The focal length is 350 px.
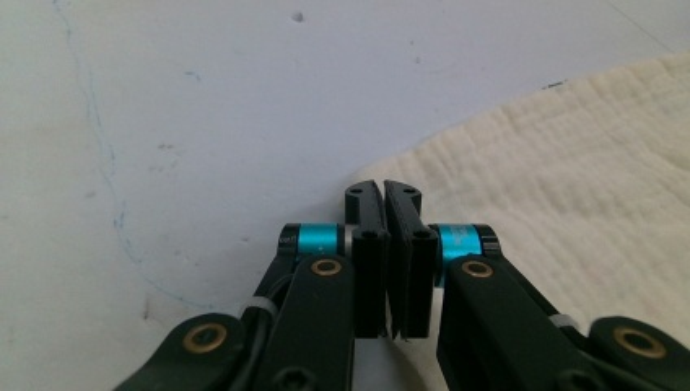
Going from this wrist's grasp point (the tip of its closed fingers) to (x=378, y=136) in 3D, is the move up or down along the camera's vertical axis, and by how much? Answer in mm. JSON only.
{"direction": "up", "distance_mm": 31}

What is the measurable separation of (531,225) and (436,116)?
5.7cm

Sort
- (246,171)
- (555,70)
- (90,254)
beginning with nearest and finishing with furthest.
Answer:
(90,254)
(246,171)
(555,70)

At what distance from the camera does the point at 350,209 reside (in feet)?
0.313

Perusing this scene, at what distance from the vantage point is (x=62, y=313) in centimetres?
9.2

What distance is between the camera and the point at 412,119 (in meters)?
0.145

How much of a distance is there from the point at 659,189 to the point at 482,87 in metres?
0.085

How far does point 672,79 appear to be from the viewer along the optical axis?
0.622 ft

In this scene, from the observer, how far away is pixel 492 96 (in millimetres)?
160

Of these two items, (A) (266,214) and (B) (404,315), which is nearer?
(B) (404,315)

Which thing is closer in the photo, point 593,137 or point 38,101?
point 38,101

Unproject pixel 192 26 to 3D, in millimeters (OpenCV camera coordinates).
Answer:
(-67, -74, 153)

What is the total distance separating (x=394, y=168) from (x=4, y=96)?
0.456 feet

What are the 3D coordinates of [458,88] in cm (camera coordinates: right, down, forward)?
(5.1, -4.8, 15.9)

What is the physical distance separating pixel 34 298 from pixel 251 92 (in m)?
0.094

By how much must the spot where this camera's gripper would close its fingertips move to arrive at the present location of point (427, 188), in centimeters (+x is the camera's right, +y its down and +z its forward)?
(2.0, -1.0, 1.5)

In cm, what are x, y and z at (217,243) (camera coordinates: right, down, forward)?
(-3.9, 1.5, 10.8)

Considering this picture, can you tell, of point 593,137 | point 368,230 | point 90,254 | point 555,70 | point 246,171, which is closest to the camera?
point 368,230

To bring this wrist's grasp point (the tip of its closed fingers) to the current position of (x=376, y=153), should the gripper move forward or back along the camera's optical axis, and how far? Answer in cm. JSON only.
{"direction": "forward", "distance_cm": 2.0}

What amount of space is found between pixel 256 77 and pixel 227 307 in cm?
9.1

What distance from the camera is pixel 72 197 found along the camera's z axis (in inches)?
4.24

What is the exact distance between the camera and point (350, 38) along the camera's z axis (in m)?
0.165

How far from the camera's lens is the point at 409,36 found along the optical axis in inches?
6.78

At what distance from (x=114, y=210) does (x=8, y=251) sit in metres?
0.027

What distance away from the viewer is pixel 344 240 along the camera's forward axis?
0.081 meters

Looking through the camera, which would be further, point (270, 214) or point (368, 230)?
point (270, 214)

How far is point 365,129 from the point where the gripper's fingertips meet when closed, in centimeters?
4.2
